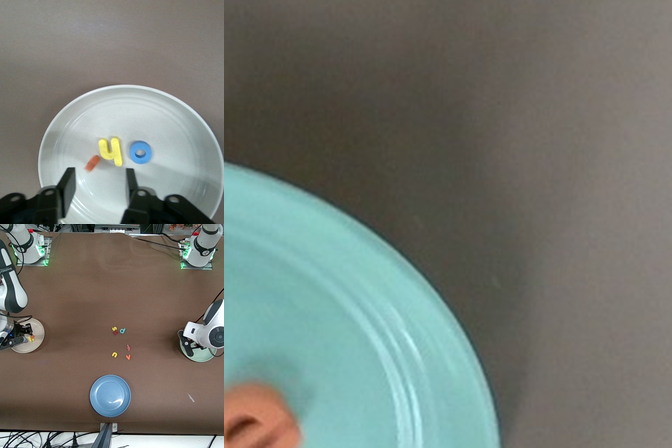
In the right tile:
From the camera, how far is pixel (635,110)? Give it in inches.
Maybe 9.4in.
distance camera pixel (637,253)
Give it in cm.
Somewhere near 25.2cm.
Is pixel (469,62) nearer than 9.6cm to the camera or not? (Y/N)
N
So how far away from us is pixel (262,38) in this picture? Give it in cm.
The depth is 20.0cm.
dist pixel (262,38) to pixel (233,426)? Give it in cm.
Somewhere around 10.0cm.
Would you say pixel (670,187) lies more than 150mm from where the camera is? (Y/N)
Y
